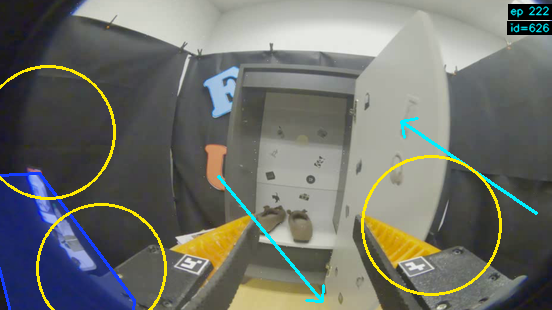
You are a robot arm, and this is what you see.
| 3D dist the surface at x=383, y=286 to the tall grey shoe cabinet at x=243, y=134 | 24.0 inches |
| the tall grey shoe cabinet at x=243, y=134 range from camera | 25.0 inches |
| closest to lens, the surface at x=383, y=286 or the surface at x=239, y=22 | the surface at x=383, y=286 |
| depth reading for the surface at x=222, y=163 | 42.1 inches |
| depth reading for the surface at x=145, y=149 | 37.1 inches |
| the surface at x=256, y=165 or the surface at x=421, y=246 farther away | the surface at x=256, y=165 |
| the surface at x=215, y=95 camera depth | 43.7 inches |
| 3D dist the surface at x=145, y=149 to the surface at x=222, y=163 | 18.9 inches |
